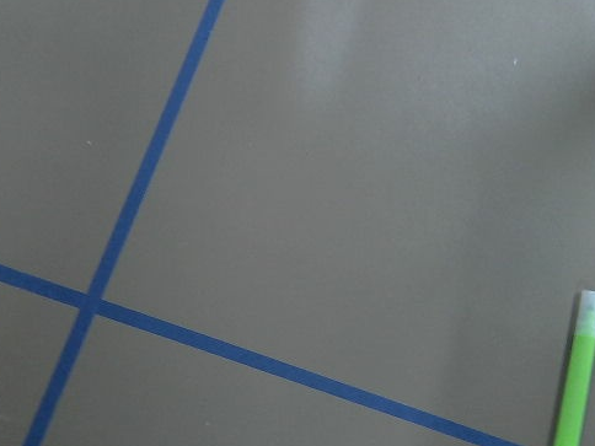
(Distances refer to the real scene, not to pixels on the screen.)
Give an estimate of the distance between the point at [406, 336] and the point at [256, 23]. Tell me briefly.
roughly 9.9 inches
I want to know how far the point at [406, 336] is from the camera. Tell me briefly.
Its depth is about 16.4 inches.
How much is the distance from the point at [398, 0] to the point at [572, 409]? Tell me briefly.
The distance is about 13.4 inches.
What's the z-distance of the point at [256, 23] from the camera? Tell me briefly.
16.5 inches or so.
What's the distance from my viewpoint to the point at [231, 304]? Tell me briefly.
Maybe 15.2 inches.
